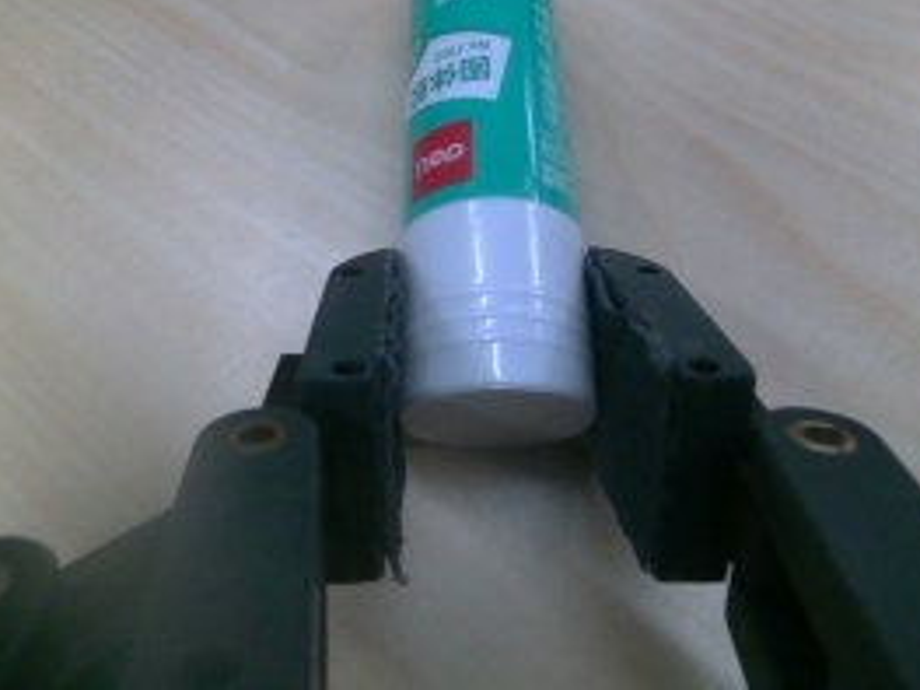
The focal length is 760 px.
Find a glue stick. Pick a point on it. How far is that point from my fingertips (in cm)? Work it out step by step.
Where the fingertips would meet: at (485, 327), depth ~ 11.2 cm
Glue stick: at (491, 243), depth ~ 8.6 cm
Forward = object depth - fingertip depth = 8.6 - 11.2 = -2.6 cm
Right of the fingertips ~ -0.1 cm
Down from the fingertips ~ -1.1 cm
Straight-line distance = sqrt(forward**2 + right**2 + down**2) = sqrt((-2.6)**2 + (-0.1)**2 + (-1.1)**2) = 2.8 cm
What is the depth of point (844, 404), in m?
0.109
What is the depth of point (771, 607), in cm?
6.5
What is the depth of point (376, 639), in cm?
9.7
